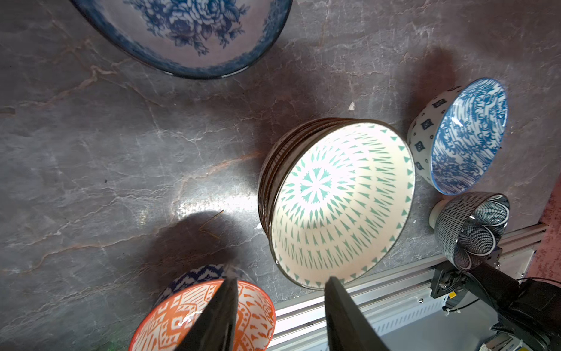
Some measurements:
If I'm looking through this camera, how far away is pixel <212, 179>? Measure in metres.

It's 0.191 metres away.

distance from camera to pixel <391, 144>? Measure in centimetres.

I'd say 13.8 centimetres.

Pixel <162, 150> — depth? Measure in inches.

It's roughly 6.7 inches from the lens.

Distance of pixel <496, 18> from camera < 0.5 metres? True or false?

True

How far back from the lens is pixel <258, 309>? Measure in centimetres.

That's 20.9 centimetres.

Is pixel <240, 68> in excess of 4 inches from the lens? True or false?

True

